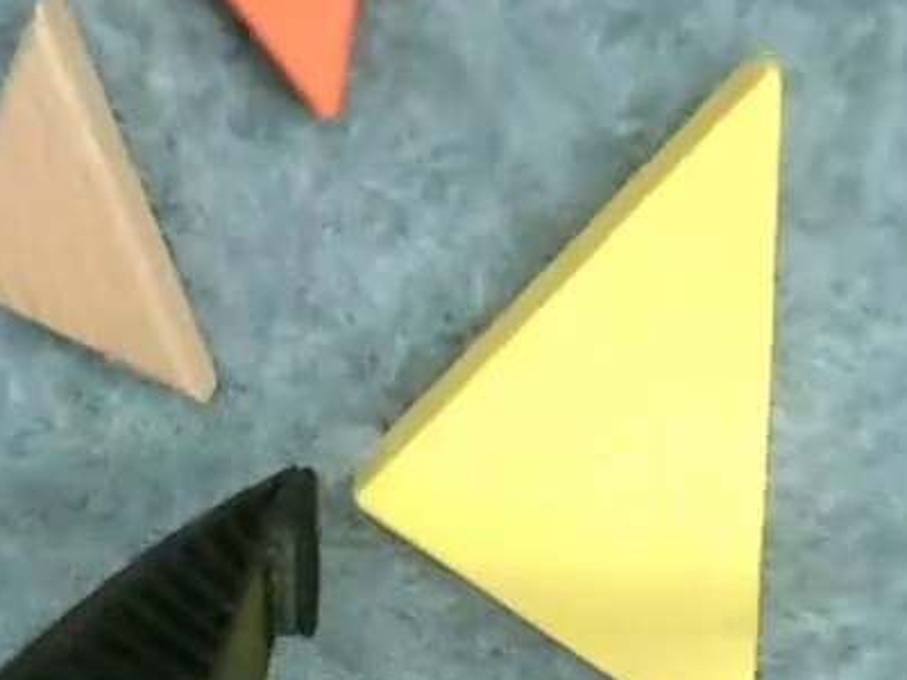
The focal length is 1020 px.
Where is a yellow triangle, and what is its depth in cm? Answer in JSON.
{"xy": [577, 468], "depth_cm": 12.1}
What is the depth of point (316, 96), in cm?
10.2
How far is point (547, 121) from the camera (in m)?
0.110
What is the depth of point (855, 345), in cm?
12.0
